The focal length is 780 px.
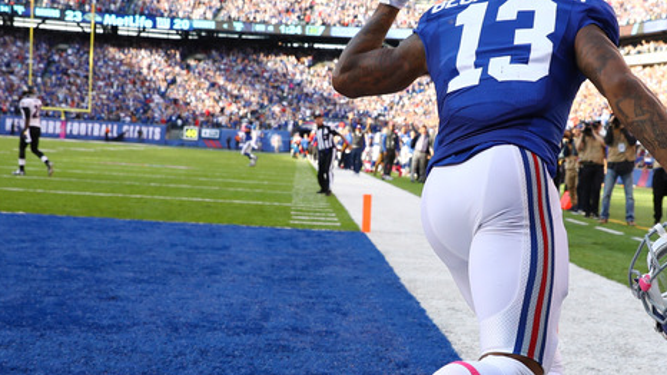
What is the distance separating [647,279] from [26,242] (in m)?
6.71

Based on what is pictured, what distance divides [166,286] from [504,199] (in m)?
4.24

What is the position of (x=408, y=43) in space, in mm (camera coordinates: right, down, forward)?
(244, -464, 2562)

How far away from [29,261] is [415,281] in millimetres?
3253

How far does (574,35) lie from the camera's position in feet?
7.18

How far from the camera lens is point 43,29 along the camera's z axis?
56329 mm

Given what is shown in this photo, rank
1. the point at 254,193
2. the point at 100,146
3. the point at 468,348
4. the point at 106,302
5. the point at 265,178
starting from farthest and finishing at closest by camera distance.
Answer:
the point at 100,146 → the point at 265,178 → the point at 254,193 → the point at 106,302 → the point at 468,348

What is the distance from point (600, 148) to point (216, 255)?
9.41 metres

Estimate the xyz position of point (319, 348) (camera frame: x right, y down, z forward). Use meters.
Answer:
(-0.07, 0.88, 4.24)

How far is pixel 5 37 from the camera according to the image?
54.9m

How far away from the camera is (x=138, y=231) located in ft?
29.5

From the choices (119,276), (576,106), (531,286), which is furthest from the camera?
(576,106)

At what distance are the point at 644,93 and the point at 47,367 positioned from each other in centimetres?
290

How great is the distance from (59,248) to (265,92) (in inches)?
1883

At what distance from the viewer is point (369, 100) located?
5336 cm

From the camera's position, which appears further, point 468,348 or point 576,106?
point 576,106

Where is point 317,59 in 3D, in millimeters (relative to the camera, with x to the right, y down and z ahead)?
(-1174, -9370, 58406)

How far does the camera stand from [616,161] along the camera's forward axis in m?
13.7

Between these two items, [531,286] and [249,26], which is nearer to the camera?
[531,286]

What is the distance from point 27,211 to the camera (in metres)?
10.4

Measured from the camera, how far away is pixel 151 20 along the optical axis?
54.2 metres

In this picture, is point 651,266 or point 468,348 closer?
point 651,266

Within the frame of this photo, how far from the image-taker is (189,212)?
37.8 feet
